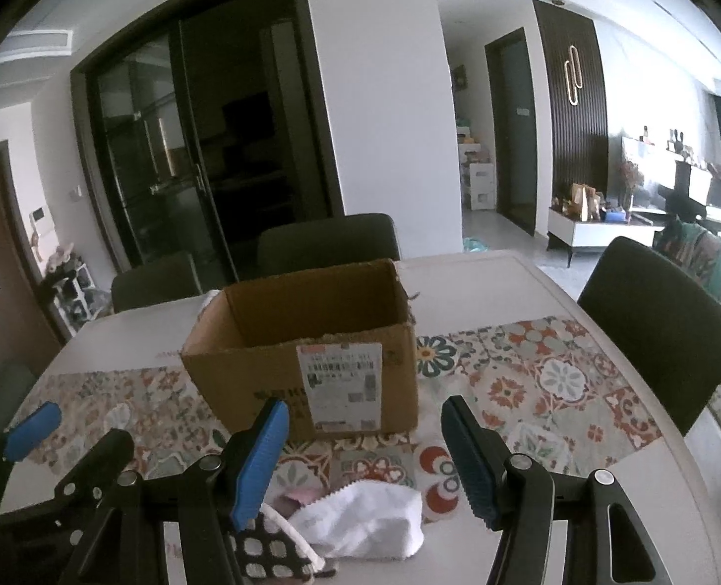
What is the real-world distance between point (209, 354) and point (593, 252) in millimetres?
2800

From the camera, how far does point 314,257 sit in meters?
0.76

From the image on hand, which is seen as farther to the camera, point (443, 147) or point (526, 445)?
point (443, 147)

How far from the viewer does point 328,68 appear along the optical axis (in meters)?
1.13

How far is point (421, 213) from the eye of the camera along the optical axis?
1.50 meters

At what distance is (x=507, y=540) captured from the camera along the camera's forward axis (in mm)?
44

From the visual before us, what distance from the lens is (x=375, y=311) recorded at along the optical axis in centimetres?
40.6

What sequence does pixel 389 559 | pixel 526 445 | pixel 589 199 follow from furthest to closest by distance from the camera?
pixel 589 199 > pixel 526 445 > pixel 389 559

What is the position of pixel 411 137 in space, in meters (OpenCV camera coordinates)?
(0.237, -0.741, 1.312)

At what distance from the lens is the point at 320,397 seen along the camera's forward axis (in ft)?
0.94

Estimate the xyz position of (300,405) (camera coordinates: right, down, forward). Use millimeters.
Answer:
(-62, 115, 293)

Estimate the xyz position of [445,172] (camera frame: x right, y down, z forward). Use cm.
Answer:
(41.6, -60.4, 139.6)

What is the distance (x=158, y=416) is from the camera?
1.269 ft

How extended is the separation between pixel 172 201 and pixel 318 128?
0.97 meters

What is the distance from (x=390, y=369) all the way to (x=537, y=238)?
9.332ft

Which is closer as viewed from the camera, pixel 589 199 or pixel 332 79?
pixel 332 79

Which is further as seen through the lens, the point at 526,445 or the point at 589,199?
the point at 589,199

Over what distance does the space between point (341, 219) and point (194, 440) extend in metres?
0.59

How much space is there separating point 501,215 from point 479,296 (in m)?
3.23

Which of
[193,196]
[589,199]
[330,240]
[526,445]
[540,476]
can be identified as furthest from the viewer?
[589,199]

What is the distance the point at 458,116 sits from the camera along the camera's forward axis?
3566mm

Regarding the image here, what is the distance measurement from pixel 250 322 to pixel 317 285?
0.11 m

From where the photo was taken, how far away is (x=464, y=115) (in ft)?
11.30
